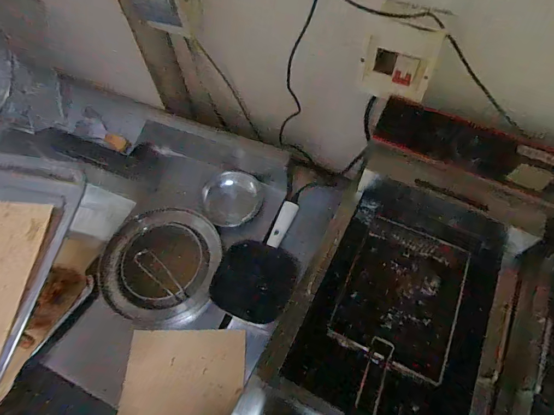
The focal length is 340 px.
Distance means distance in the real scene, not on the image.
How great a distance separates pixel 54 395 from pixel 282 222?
2.145ft

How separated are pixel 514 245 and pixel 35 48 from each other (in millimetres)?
1184

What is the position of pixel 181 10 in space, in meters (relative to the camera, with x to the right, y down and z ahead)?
(-0.214, -0.440, 0.749)

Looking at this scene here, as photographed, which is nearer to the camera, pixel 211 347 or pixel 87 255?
pixel 211 347

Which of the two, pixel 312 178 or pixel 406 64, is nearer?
pixel 406 64

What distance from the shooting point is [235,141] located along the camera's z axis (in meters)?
1.129

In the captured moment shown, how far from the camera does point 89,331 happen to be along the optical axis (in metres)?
0.820

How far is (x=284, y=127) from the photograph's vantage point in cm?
90.6

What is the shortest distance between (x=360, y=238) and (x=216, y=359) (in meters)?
0.431

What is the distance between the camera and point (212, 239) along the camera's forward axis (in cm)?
91.1

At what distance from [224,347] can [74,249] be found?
646 mm

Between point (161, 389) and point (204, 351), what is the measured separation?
0.117 metres

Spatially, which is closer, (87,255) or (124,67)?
(124,67)

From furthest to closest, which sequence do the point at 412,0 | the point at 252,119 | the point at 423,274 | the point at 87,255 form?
the point at 87,255
the point at 252,119
the point at 423,274
the point at 412,0

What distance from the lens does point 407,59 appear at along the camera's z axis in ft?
1.833

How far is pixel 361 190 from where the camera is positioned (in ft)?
2.126

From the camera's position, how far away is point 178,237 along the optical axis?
2.884 feet

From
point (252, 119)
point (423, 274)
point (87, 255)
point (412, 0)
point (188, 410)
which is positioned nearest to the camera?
point (412, 0)

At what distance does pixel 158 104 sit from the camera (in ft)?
3.336

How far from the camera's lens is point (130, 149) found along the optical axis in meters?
1.048

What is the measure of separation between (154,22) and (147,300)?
26.47 inches

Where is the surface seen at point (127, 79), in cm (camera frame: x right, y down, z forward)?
(-44.3, -37.8, 99.5)

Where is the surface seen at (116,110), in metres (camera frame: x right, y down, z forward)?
(-0.479, -0.291, 1.002)
